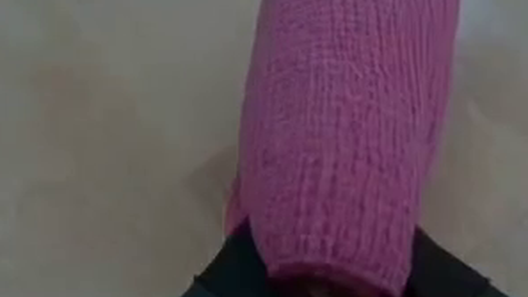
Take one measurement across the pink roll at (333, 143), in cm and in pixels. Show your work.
Actual span ≈ 3.3 cm
Edges: (242, 127), (431, 161)
Span in the image = sqrt((431 - 242)^2 + (161 - 127)^2) = 192 px
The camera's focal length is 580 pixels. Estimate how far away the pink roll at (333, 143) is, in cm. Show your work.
Distance from the camera = focal length * actual span / span in the image = 580 * 3.3 / 192 = 10.0 cm
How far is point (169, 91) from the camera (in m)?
0.17
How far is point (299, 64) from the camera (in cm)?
9.9
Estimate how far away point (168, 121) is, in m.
0.16
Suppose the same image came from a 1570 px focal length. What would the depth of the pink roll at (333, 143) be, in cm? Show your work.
Distance from the camera = focal length * actual span / span in the image = 1570 * 3.3 / 192 = 27.0 cm
